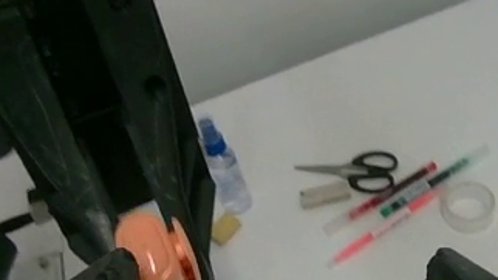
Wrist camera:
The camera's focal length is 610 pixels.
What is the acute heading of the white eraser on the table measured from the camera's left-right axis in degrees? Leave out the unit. 5
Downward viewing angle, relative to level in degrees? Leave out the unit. 43
